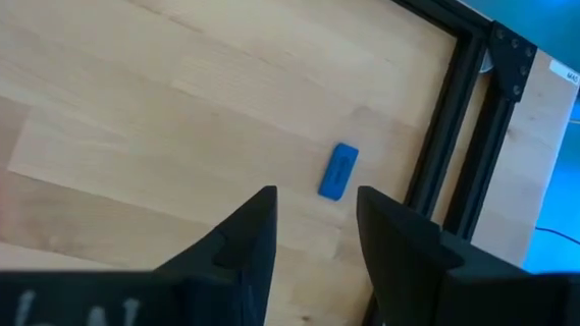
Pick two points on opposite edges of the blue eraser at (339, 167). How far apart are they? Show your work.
Real size ≈ 5.0 cm
Edges: (328, 198), (348, 145)
Size in pixels = sqrt((348 - 328)^2 + (198 - 145)^2) = 57 px
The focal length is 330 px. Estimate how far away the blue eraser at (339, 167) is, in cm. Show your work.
Depth = focal length * real size / size in pixels = 330 * 5.0 / 57 = 28.9 cm
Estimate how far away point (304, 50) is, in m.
0.282
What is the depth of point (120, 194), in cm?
24.7
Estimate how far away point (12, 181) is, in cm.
22.6
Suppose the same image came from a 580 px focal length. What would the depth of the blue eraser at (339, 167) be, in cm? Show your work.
Depth = focal length * real size / size in pixels = 580 * 5.0 / 57 = 50.9 cm
